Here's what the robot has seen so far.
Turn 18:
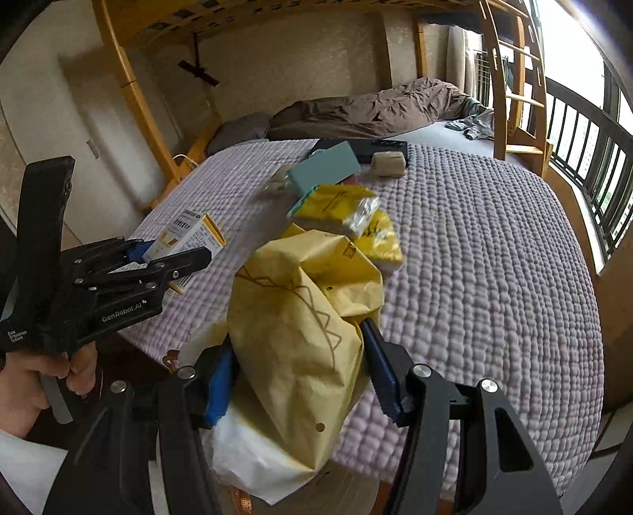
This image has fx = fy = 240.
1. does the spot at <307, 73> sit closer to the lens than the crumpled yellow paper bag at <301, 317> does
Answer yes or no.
No.
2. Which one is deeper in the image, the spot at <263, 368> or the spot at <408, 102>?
The spot at <408, 102>.
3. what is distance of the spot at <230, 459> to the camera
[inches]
2.7 in.
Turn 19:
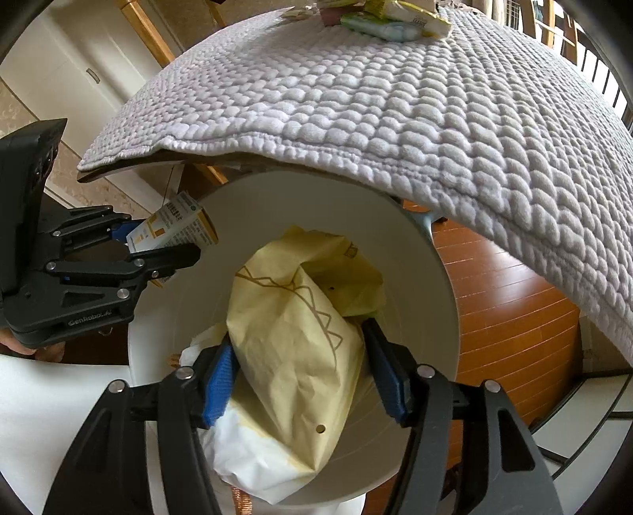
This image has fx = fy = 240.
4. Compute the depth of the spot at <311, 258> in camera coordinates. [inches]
3.9 in.
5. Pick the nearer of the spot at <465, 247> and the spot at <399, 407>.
The spot at <399, 407>.
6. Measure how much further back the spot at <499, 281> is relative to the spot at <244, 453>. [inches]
30.4 in.
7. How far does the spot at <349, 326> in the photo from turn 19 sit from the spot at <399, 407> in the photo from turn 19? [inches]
1.6 in.
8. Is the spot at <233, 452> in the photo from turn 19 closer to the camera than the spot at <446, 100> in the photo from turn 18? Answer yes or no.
Yes.
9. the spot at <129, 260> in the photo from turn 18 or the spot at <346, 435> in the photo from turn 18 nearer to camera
The spot at <346, 435> in the photo from turn 18.
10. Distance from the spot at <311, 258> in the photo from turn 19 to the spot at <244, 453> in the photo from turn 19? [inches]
3.3 in.
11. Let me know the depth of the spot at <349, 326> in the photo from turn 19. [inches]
3.8 in.
